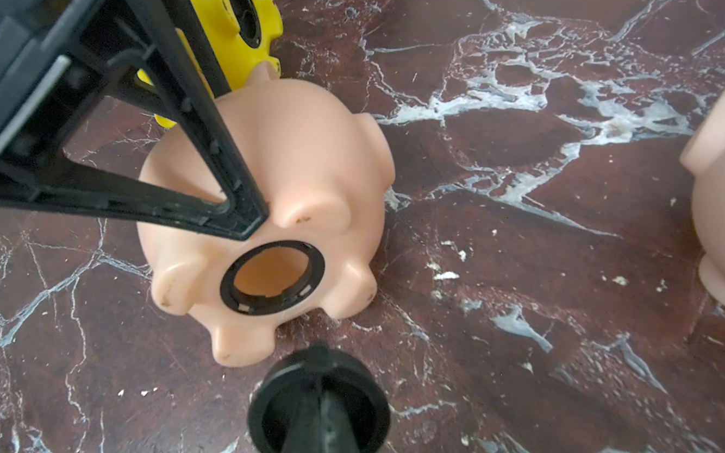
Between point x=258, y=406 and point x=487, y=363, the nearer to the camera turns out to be point x=258, y=406.
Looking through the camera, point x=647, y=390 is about 17 cm away.
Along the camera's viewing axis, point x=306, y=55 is 30 cm out.
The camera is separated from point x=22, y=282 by 24 cm.
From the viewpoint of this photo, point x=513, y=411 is 17 cm away.
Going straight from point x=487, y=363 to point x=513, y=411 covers 2 cm.
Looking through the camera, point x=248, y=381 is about 19 cm away.
